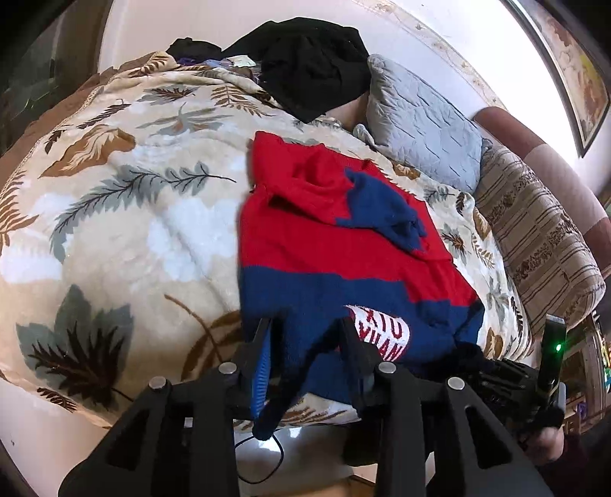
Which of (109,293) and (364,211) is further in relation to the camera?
(364,211)

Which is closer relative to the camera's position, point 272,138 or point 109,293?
point 109,293

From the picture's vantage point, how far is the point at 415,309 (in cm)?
26.3

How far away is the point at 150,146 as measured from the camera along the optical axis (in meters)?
0.244

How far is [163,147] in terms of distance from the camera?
0.250m

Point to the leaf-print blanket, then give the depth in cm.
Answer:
[113, 229], 16.3 cm

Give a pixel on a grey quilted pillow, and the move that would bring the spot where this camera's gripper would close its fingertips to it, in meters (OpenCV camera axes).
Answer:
(424, 126), offset (0.373, -0.462, 0.440)

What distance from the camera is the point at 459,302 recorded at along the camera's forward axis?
1.053 feet

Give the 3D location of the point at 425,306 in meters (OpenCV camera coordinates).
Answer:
(0.153, 0.054, 0.267)

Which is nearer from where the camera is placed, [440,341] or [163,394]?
[163,394]

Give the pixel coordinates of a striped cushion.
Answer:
(535,236)

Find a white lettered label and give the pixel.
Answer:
(382, 337)

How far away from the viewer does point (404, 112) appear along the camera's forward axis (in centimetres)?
53.8

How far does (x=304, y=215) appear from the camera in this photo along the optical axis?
0.272 m

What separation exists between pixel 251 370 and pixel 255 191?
0.671ft

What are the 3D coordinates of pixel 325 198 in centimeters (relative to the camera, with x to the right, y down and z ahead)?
(2.6, -8.1, 28.7)

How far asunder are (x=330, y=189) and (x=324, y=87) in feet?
1.470

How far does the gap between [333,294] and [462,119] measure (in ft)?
3.022

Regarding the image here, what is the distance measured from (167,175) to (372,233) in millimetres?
286

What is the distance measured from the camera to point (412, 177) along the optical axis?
592 mm

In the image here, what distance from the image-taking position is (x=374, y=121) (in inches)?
22.08
